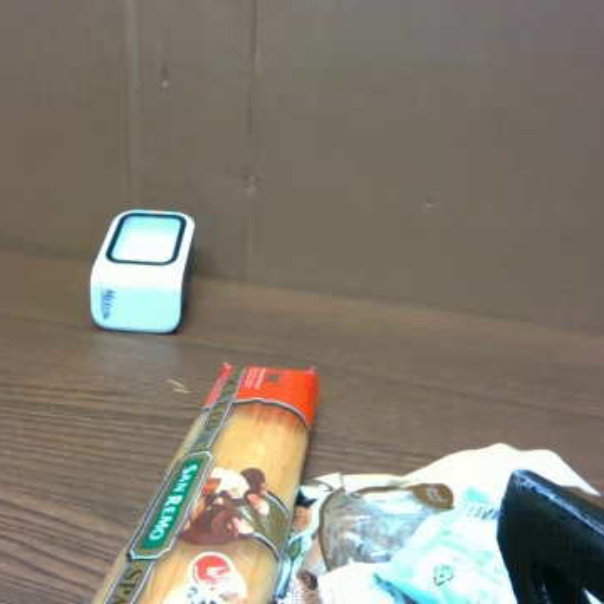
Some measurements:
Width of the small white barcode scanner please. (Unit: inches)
~3.7 inches

